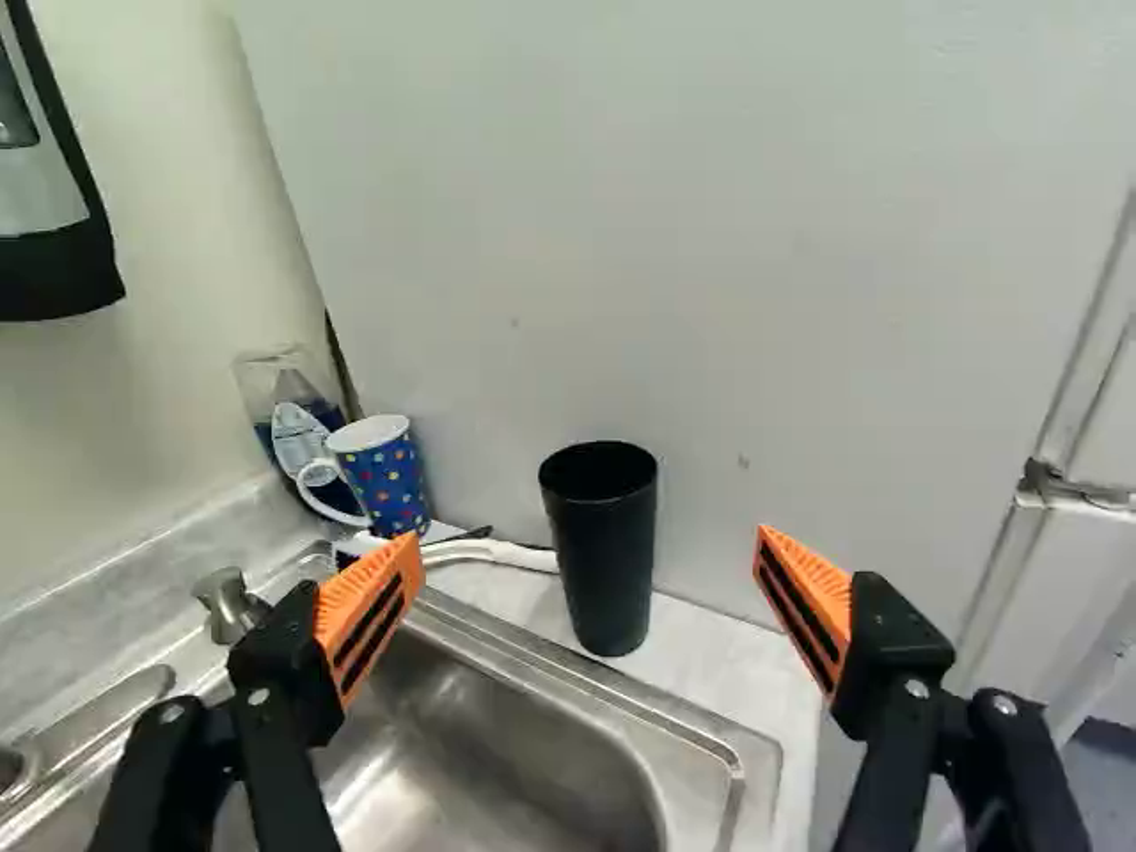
the flat grey panel depth value (cm)	25.5
the cup real width (cm)	7.6
viewer distance to the pale counter (cm)	34.8
camera range to the cup (cm)	31.7
the cup measured length (cm)	18.7
